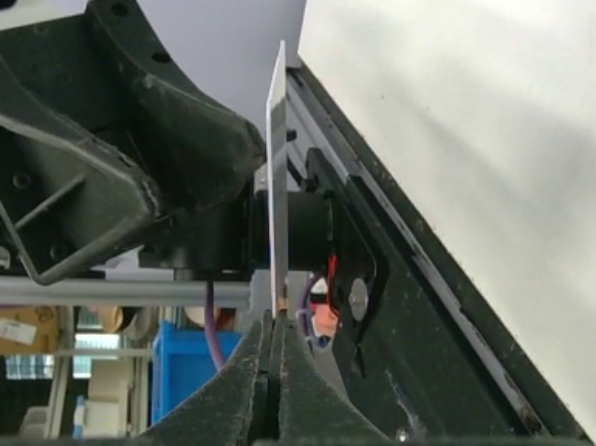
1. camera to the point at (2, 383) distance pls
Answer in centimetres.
269.7 centimetres.
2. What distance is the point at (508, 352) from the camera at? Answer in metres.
0.262 metres.
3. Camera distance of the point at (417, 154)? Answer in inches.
14.0 inches.
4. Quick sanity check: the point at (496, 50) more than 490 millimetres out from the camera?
No.
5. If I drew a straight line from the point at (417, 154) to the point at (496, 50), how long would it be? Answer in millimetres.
85 millimetres.
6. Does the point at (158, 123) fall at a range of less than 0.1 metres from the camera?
No.
